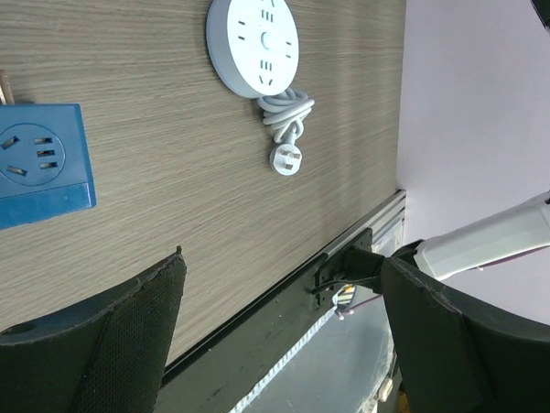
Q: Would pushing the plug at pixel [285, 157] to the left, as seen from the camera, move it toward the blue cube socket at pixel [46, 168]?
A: yes
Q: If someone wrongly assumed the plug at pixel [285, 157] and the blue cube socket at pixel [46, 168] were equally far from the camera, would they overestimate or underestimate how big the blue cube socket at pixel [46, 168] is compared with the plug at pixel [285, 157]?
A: overestimate
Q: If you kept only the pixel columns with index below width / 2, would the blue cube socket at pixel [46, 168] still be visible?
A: yes
